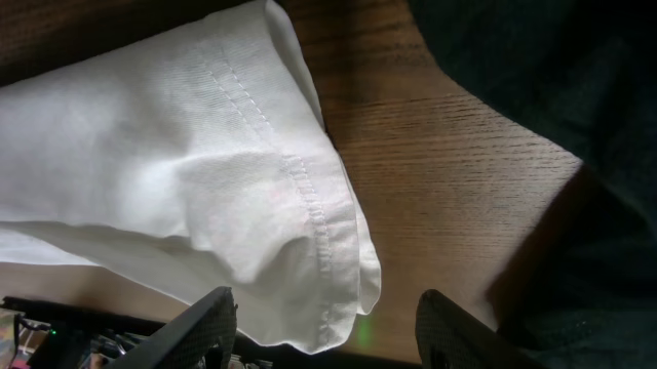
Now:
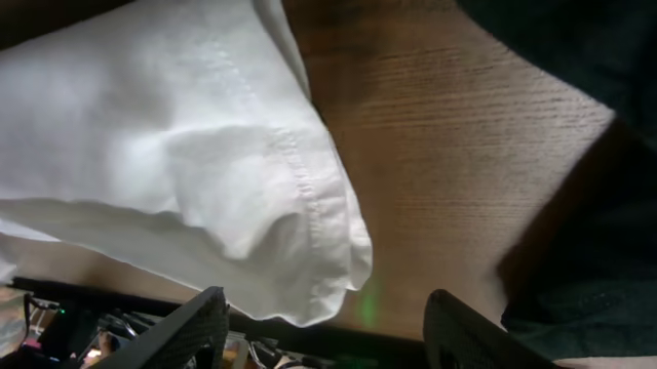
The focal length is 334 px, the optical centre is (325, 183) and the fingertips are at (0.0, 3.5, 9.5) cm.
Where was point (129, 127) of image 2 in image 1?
[142, 155]
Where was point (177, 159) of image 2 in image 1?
[188, 184]
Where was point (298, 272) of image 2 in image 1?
[306, 296]
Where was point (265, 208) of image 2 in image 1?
[275, 232]
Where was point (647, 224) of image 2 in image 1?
[619, 259]
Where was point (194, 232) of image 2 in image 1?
[202, 256]
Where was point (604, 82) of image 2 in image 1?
[568, 135]
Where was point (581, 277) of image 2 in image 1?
[563, 305]
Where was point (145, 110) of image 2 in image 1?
[159, 138]
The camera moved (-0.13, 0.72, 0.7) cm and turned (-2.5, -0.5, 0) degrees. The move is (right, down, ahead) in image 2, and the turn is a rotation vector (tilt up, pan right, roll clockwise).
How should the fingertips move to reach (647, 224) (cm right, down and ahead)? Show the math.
In image 1: (619, 259)
Lens distortion: small
With the camera's turn undone = (619, 259) rotated by (2.5, 0.5, 0) degrees = (622, 244)
Parallax in x = 622 - 647 = -25 px
Pixels from centre = 622 - 325 = 297 px
Depth = (focal length · move right - pixels from centre · move ahead) / parallax = (334 · (-0.13) - 297 · 0.7) / (-25) = (-43.42 - 207.9) / (-25) = -251.32 / (-25) = 10.1 cm
Right of the camera = (x - centre x) · depth / focal length = (647 - 325) · 10.1 / 334 = 9.7 cm
Down from the camera = (y - centre y) · depth / focal length = (224 - 183) · 10.1 / 334 = 1.2 cm
From the fingertips = (right, down, depth) - fingertips = (9.7, 1.2, 10.1) - (0.0, 3.5, 9.5) = (9.7, -2.3, 0.6) cm
Would closing now pinch that exact spot? no
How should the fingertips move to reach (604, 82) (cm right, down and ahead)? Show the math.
In image 1: (568, 135)
Lens distortion: small
With the camera's turn undone = (568, 135) rotated by (2.5, 0.5, 0) degrees = (574, 120)
Parallax in y = 120 - 82 = 38 px
Pixels from centre = 120 - 183 = -63 px
Depth = (focal length · move down - pixels from centre · move ahead) / parallax = (334 · 0.72 - (-63) · 0.7) / 38 = (240.48 - (-44.1)) / 38 = 284.58 / 38 = 7.5 cm
Right of the camera = (x - centre x) · depth / focal length = (604 - 325) · 7.5 / 334 = 6.3 cm
Down from the camera = (y - centre y) · depth / focal length = (82 - 183) · 7.5 / 334 = -2.3 cm
From the fingertips = (right, down, depth) - fingertips = (6.3, -2.3, 7.5) - (0.0, 3.5, 9.5) = (6.3, -5.8, -2.0) cm
Would closing now pinch that exact spot? no
